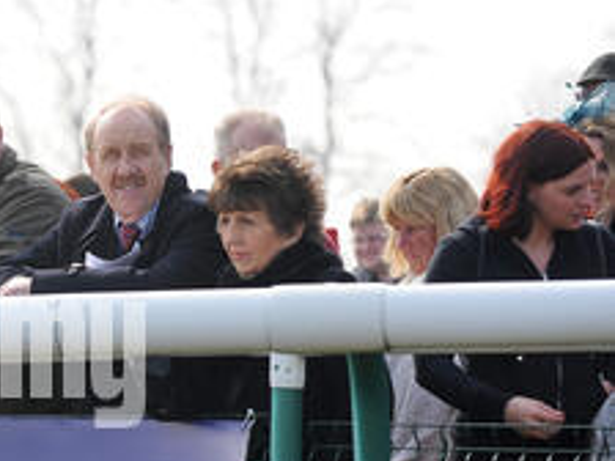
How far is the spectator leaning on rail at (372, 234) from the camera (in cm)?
1396.9
